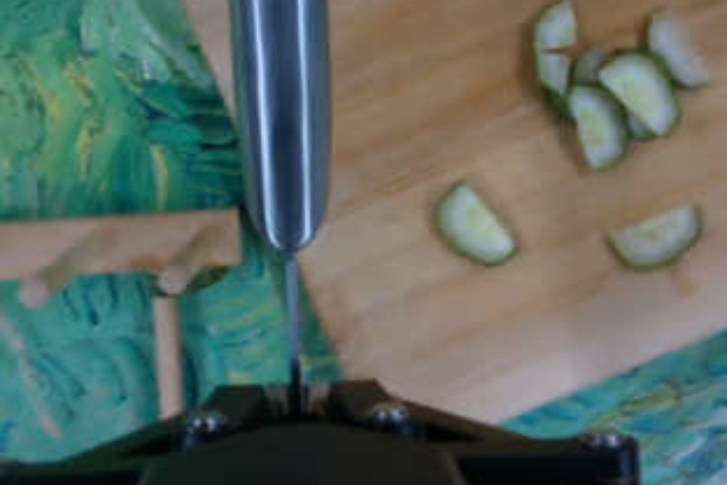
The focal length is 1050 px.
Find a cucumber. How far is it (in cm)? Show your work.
Location: (653, 243)
Edges: (620, 256), (700, 226)
Span in pixels = sqrt((700 - 620)**2 + (256 - 226)**2) = 85 px
Physical span ~ 3.3 cm
Depth = focal length * physical span / span in pixels = 1050 * 3.3 / 85 = 40.8 cm
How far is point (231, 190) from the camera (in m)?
0.417
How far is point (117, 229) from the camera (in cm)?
40.4
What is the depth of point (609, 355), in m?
0.405
